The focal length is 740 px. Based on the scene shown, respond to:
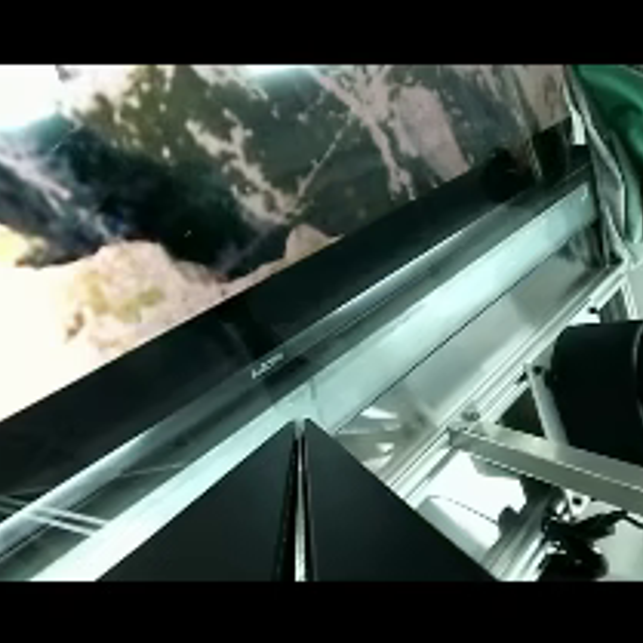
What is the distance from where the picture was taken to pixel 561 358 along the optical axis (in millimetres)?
652

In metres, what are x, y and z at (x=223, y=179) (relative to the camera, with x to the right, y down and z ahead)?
(-0.062, -0.090, 0.468)

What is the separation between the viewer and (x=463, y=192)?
2.144ft

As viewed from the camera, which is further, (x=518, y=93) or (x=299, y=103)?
(x=518, y=93)

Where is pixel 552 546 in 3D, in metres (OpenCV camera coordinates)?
(0.192, 0.187, 0.618)

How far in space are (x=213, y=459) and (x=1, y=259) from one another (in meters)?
0.154

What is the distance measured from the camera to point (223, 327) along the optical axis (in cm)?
45.7

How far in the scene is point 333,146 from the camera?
21.42 inches

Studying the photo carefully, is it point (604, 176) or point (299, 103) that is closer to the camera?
point (299, 103)

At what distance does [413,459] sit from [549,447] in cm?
9.2

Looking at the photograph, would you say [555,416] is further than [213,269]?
Yes

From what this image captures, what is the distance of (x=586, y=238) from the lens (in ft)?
2.518

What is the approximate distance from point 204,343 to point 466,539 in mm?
253

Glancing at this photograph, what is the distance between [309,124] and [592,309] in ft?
1.173

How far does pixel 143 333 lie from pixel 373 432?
0.175 meters

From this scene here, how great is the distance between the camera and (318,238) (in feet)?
1.719

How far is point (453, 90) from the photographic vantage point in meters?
0.659

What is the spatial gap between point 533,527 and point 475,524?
0.083 meters

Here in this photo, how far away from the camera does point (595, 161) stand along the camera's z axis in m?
0.763

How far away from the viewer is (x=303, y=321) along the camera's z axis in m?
0.502

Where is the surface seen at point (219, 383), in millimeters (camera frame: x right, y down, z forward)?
(-62, 37, 447)
